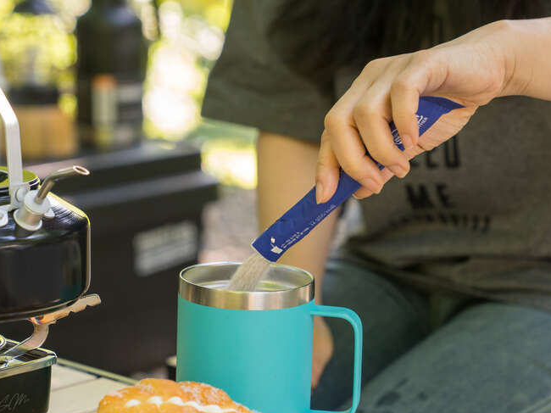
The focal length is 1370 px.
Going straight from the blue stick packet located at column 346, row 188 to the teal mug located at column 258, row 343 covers 4 inches.
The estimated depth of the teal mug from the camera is 32 inches.
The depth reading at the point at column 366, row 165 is 32 inches.
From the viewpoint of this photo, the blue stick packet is 32 inches away.
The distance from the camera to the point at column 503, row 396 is 41 inches.
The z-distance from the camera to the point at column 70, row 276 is 31 inches.
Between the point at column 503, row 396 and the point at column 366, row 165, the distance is 12 inches.
